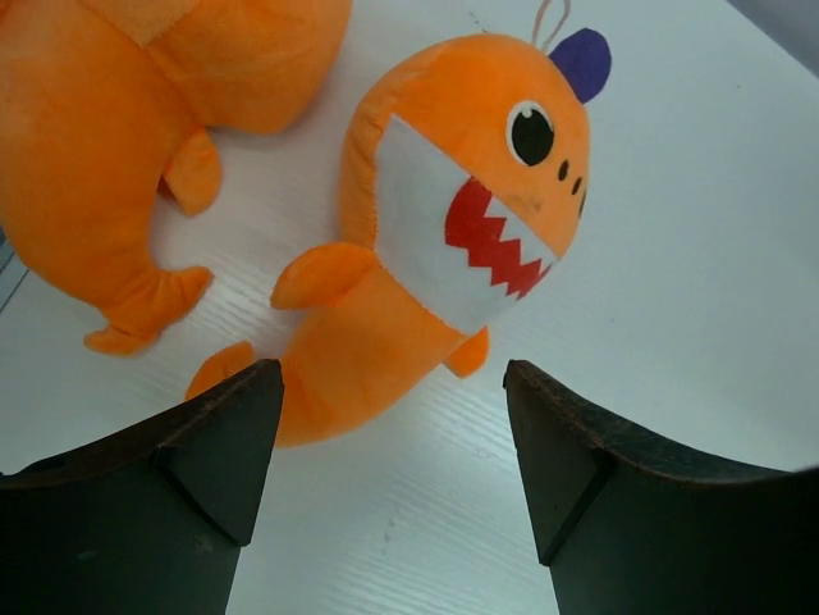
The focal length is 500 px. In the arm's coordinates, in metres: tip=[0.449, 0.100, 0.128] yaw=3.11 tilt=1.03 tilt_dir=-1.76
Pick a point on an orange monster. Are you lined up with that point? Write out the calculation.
Orange monster: at (448, 231)
Going straight down, the gripper lands at: (361, 371)
Error right in the image ≈ 0.027 m
Error up in the image ≈ 0.053 m
Image right, in the arm's axes = (cos(yaw), sin(yaw)) = (cos(3.11), sin(3.11)) = (-1.000, 0.032)
Image up, in the arm's axes = (-sin(yaw), cos(yaw)) = (-0.032, -1.000)
Move = error right × image right + error up × image up = 0.027 × (-1.000, 0.032) + 0.053 × (-0.032, -1.000) = (-0.029, -0.052) m
New position = tip + move = (0.449, 0.100) + (-0.029, -0.052) = (0.420, 0.048) m
Distance to move = √((-0.029)² + (-0.052)²) = 0.060 m
Lined up (within 0.02 m)? 0.060 ≥ 0.02, so no
